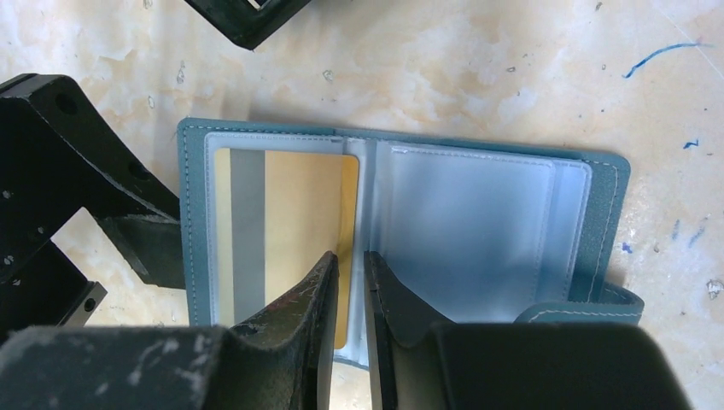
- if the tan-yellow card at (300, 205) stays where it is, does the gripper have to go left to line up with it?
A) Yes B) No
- A
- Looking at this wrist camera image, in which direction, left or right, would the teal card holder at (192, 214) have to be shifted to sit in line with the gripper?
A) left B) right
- B
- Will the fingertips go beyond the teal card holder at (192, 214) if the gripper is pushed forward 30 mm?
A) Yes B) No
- A
